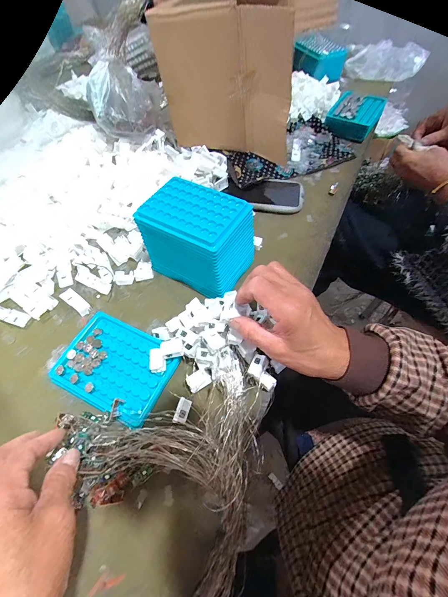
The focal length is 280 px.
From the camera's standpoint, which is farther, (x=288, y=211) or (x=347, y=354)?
(x=288, y=211)

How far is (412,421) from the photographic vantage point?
29.9 centimetres

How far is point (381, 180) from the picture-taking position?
22.58 inches

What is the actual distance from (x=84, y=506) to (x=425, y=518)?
30.0 centimetres

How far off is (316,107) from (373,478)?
729 mm

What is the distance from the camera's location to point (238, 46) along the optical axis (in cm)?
40.7

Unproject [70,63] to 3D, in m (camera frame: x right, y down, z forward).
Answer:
(-0.485, -0.744, 0.870)

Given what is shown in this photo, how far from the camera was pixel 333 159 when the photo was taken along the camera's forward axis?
55.1 centimetres

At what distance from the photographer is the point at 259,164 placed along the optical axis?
21.25 inches

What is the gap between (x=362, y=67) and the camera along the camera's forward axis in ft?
2.43

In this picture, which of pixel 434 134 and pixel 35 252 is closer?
pixel 35 252

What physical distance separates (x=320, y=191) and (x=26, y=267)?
0.53 meters

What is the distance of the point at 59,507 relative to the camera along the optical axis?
0.20 m

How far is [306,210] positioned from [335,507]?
0.45 m

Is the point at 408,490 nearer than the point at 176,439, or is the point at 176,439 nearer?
the point at 176,439

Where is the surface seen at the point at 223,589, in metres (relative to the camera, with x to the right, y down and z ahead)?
(0.000, 0.281, 0.266)

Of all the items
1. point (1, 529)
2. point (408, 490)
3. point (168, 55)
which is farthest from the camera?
point (168, 55)

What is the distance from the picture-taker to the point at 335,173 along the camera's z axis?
1.784 feet

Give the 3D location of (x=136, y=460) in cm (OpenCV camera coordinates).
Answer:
(-8.8, 16.2, 27.5)

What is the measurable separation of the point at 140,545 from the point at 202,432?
0.356ft

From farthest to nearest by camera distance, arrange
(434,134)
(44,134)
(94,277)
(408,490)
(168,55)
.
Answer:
1. (44,134)
2. (434,134)
3. (168,55)
4. (94,277)
5. (408,490)

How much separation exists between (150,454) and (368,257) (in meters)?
0.56

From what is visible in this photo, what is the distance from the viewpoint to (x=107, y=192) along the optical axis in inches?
19.14
